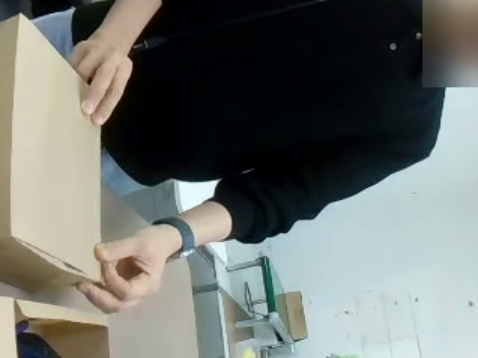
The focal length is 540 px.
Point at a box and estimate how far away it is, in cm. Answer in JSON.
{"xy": [18, 214], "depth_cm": 44.3}
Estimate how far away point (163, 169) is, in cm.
94.4
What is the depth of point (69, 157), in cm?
54.6
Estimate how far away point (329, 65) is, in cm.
72.7
